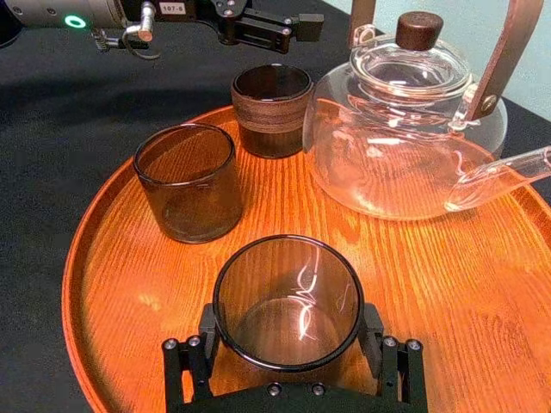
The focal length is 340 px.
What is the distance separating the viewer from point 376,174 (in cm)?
22.4

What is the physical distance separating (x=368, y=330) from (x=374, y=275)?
0.069 metres

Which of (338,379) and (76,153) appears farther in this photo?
(76,153)

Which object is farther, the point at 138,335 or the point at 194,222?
the point at 194,222

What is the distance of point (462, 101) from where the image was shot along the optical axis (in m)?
0.193

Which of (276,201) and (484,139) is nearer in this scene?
(484,139)

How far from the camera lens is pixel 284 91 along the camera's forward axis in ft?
1.066

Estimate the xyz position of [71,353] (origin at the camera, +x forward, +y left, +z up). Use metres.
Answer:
(0.175, 0.107, -0.074)

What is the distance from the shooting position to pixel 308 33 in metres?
0.257

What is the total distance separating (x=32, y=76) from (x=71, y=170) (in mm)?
251

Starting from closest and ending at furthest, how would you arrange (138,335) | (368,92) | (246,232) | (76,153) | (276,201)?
(138,335), (368,92), (246,232), (276,201), (76,153)

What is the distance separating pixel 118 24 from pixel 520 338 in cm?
34.7

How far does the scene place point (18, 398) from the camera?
0.591ft

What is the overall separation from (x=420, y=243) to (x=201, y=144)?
175mm

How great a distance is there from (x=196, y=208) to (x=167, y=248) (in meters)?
0.044

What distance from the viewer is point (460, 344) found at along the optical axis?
18.9 centimetres

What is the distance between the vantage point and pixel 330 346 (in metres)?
0.187

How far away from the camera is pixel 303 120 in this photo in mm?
283

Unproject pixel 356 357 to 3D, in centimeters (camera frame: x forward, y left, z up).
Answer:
(18.4, -4.3, -8.0)

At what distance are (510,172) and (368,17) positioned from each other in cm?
15.3

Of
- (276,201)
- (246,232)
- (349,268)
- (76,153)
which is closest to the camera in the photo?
(349,268)

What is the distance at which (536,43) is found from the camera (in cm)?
34.1

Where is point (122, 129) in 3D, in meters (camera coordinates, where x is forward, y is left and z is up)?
(0.361, 0.166, 0.088)
